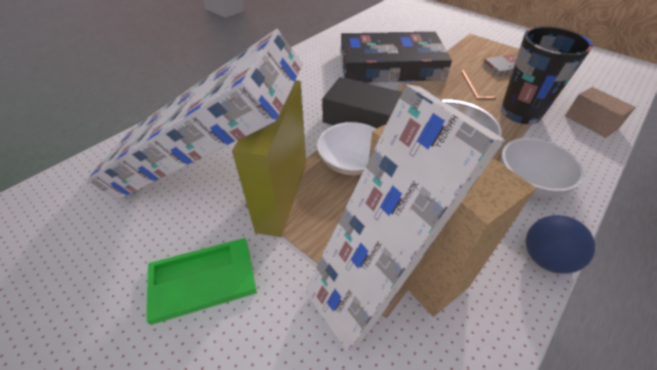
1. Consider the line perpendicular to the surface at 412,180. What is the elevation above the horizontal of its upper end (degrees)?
25 degrees
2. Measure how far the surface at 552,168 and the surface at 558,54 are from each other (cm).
14 cm
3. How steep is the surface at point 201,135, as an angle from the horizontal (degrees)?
90 degrees
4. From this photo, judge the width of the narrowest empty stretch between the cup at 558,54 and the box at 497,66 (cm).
7 cm
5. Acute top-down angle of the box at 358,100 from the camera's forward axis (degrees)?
66 degrees
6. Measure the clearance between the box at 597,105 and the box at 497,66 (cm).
11 cm
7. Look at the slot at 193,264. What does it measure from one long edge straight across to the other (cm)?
2 cm
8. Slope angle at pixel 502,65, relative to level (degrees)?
1 degree
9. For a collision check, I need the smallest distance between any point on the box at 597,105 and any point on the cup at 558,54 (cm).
3 cm
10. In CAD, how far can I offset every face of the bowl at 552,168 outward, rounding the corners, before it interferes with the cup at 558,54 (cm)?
8 cm
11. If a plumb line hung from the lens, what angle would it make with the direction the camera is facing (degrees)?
42 degrees
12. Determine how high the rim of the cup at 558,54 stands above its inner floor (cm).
11 cm
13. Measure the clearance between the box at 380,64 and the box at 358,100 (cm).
5 cm
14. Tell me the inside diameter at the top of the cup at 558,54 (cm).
7 cm
